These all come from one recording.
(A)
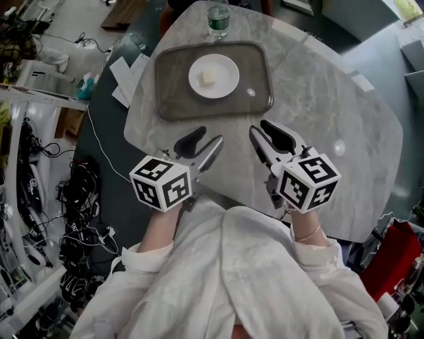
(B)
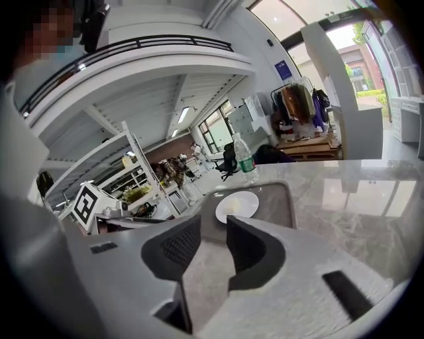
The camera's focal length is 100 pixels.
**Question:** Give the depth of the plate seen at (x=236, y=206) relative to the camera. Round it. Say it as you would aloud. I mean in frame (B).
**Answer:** thirty-two centimetres

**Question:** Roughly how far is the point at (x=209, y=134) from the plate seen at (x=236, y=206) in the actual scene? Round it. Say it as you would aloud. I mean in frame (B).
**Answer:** five hundred twelve centimetres

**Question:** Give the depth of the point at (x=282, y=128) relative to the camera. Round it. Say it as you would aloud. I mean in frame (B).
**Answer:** two hundred eleven centimetres

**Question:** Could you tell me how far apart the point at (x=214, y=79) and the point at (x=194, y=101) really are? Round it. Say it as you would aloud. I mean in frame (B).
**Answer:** one hundred nineteen centimetres

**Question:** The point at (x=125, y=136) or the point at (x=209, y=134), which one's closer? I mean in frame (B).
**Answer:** the point at (x=125, y=136)

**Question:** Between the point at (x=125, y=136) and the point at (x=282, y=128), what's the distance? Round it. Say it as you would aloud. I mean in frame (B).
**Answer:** three hundred nine centimetres

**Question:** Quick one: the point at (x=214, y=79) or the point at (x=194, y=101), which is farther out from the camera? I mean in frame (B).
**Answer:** the point at (x=194, y=101)

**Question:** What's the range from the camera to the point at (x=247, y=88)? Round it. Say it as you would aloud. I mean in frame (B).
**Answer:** two hundred sixty-five centimetres

